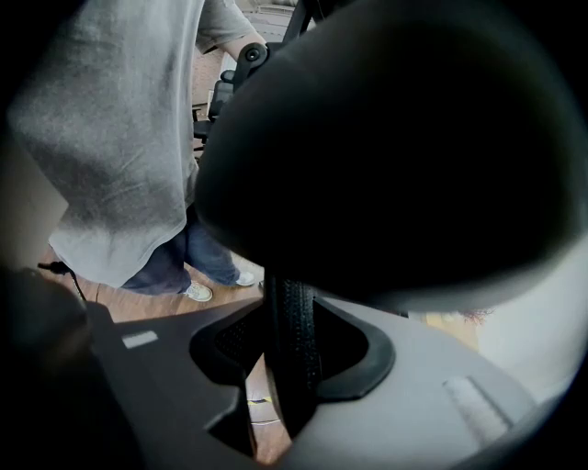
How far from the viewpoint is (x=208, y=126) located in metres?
1.254

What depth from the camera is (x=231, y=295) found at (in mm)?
820

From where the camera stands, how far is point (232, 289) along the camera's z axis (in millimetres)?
845

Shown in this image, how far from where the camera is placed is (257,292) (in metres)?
0.898

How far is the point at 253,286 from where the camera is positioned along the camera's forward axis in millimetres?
909

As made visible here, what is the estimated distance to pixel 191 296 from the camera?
26.86 inches

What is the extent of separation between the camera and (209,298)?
734 millimetres

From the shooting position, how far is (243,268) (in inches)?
37.81
